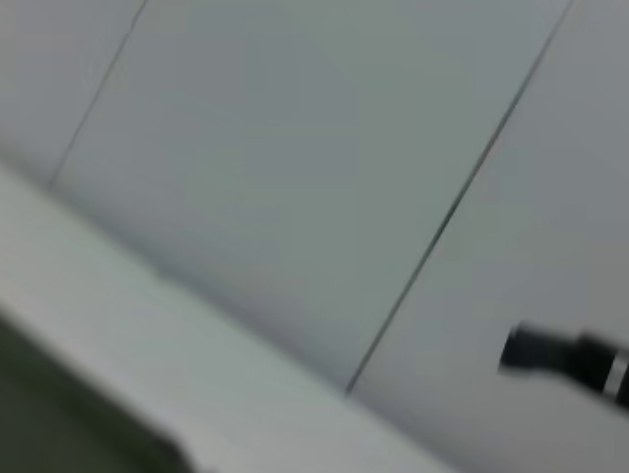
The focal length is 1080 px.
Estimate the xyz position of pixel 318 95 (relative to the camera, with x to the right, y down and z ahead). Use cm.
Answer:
(0.4, -13.2, 100.8)

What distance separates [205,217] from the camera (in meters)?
1.041

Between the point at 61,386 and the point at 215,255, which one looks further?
the point at 215,255

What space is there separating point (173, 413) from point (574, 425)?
0.381m

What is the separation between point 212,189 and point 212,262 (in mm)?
70

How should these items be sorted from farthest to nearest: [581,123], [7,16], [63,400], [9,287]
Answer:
[7,16]
[581,123]
[9,287]
[63,400]

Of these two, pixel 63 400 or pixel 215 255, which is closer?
pixel 63 400

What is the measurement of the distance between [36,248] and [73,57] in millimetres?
284

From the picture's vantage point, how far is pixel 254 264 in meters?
1.023

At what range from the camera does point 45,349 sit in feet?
2.199

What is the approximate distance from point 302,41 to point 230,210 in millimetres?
175

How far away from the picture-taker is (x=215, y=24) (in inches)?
41.07

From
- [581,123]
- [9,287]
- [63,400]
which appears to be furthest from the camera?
[581,123]

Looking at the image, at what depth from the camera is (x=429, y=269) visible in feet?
3.182

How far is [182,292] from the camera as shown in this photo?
1.004 m

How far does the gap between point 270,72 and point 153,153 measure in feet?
0.475

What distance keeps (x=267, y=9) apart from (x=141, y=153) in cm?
19.0

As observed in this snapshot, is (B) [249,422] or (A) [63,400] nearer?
(A) [63,400]

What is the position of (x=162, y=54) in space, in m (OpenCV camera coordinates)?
(-0.151, -0.181, 1.061)

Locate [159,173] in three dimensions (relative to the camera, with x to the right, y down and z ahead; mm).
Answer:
(-153, -62, 1059)

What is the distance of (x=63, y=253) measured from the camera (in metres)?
0.911

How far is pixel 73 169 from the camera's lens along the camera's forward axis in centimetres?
109.0

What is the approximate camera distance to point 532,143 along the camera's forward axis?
945 mm
